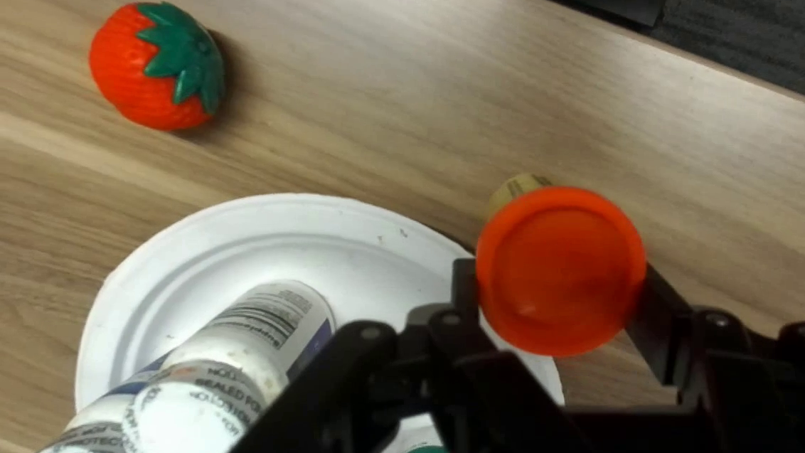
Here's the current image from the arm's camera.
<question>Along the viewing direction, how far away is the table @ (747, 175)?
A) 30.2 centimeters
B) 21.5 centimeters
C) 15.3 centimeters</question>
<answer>B) 21.5 centimeters</answer>
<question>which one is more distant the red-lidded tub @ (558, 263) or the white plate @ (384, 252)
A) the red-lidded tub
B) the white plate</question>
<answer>B) the white plate</answer>
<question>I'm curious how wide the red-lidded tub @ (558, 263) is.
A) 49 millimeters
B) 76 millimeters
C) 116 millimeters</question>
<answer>A) 49 millimeters</answer>
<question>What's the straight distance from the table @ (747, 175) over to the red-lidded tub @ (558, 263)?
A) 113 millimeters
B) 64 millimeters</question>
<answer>A) 113 millimeters</answer>
